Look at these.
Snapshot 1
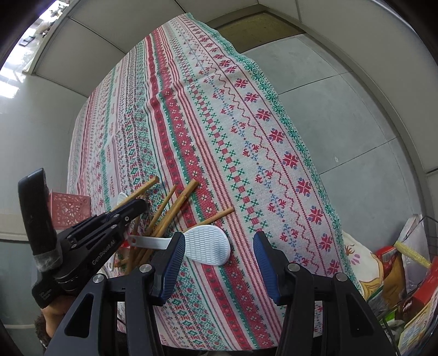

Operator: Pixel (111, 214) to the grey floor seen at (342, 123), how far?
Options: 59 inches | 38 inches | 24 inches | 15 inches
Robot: 24 inches
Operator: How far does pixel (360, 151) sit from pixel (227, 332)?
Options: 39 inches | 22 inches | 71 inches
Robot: 22 inches
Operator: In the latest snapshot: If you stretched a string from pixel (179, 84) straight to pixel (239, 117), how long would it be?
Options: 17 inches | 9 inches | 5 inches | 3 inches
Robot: 5 inches
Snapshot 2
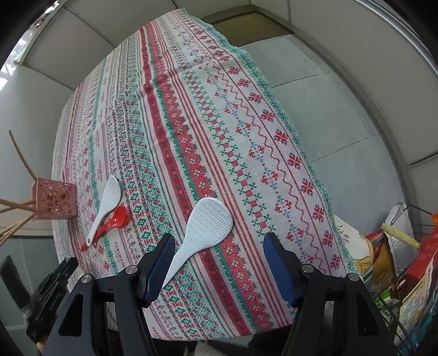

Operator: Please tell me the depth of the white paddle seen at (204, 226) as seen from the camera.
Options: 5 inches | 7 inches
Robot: 7 inches
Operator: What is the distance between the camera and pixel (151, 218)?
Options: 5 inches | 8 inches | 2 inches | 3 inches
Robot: 8 inches
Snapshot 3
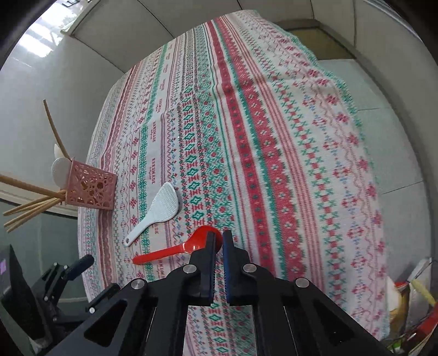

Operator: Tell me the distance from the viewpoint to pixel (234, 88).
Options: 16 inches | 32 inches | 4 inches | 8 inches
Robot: 8 inches
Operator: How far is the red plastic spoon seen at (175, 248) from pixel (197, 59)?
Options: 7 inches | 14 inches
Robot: 14 inches
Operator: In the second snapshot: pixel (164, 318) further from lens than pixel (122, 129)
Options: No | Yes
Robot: No
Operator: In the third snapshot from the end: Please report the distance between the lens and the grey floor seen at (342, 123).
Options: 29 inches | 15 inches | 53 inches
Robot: 15 inches
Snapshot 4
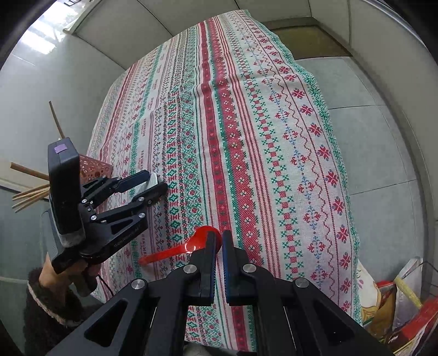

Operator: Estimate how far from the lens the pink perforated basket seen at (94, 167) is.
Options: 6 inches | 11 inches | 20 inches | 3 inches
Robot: 11 inches
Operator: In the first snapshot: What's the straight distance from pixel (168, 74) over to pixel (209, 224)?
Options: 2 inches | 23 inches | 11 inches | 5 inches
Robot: 11 inches
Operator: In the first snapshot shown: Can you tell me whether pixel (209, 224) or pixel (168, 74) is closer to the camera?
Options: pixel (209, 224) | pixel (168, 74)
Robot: pixel (209, 224)
